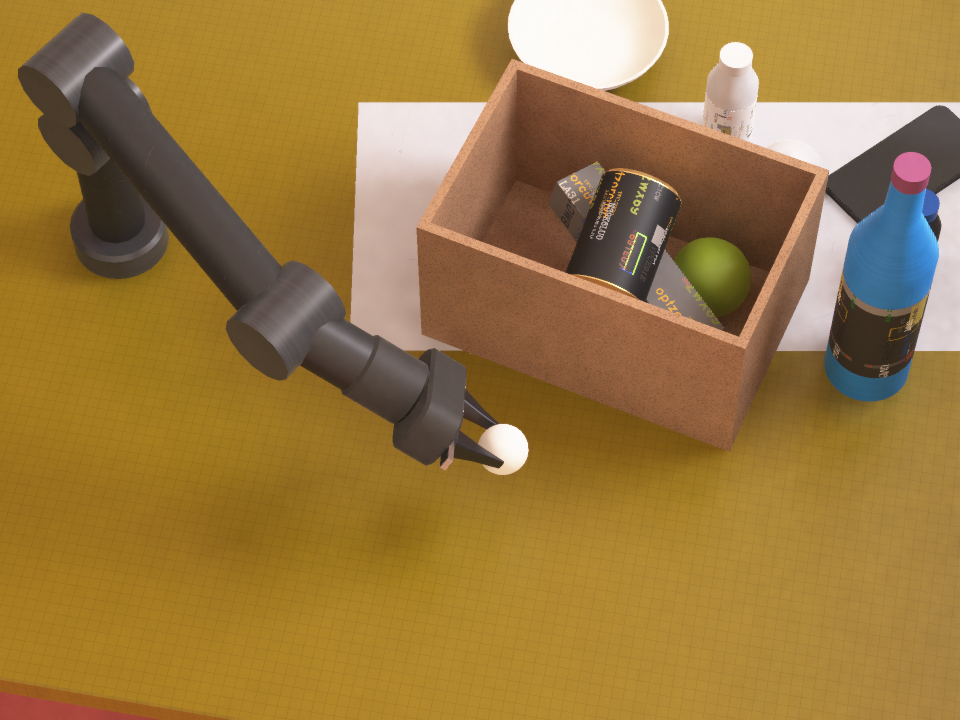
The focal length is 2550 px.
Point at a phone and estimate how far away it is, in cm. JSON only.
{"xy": [875, 163], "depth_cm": 240.6}
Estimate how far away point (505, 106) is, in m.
2.272
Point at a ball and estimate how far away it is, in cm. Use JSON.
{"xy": [505, 447], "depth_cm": 212.3}
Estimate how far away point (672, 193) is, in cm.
221.6
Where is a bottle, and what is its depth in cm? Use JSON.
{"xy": [732, 93], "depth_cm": 233.7}
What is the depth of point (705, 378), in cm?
217.0
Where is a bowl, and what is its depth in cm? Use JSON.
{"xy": [590, 38], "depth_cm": 249.4}
